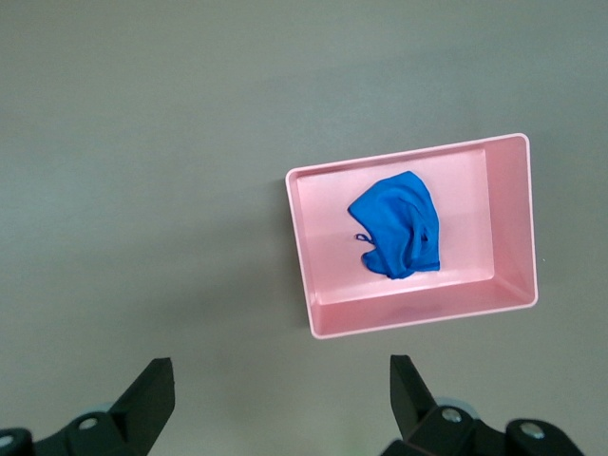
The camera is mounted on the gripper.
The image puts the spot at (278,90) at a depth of 55.2 centimeters.
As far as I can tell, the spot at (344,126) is 56.1 centimeters from the camera.
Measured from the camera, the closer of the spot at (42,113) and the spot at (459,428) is the spot at (459,428).
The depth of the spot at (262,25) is 53.5 centimeters.
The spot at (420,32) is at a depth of 53.5 centimeters.
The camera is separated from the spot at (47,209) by 58.9 centimeters.
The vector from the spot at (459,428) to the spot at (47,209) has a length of 67.8 centimeters.
